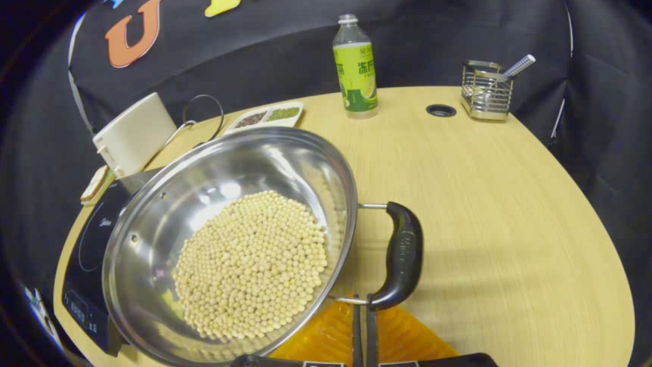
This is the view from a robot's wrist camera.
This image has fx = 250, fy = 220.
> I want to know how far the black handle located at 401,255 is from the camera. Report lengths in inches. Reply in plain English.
The depth of the black handle located at 401,255 is 4.9 in.
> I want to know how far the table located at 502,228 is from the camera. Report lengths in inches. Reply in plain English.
The depth of the table located at 502,228 is 7.2 in.
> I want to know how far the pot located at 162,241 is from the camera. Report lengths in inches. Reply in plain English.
The depth of the pot located at 162,241 is 9.5 in.
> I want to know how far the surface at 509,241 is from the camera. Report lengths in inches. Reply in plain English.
The depth of the surface at 509,241 is 6.7 in.
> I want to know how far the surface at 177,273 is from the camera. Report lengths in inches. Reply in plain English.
The depth of the surface at 177,273 is 8.5 in.
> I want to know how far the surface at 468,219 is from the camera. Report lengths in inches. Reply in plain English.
The depth of the surface at 468,219 is 8.0 in.
